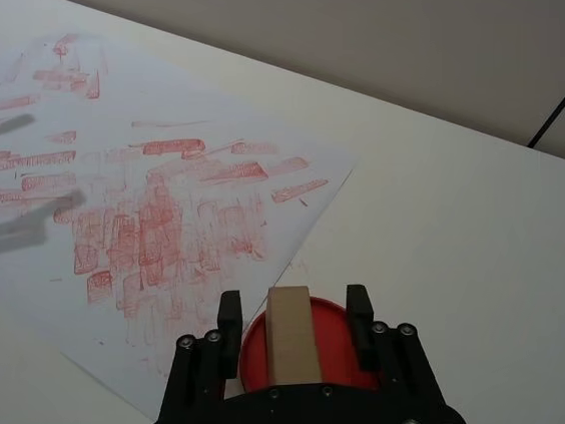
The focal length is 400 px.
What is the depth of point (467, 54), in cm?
31.3
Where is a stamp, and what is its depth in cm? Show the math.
Position in the image: (290, 337)
Endpoints: (267, 336), (314, 333)
Size in the image = sqrt((314 - 267)^2 + (336 - 333)^2) = 47 px
Real size: about 1.7 cm
Depth = focal length * real size / size in the image = 400 * 1.7 / 47 = 14.5 cm
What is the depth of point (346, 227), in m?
0.26
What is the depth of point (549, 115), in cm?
32.2
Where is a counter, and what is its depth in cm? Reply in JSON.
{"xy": [484, 241], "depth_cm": 26.3}
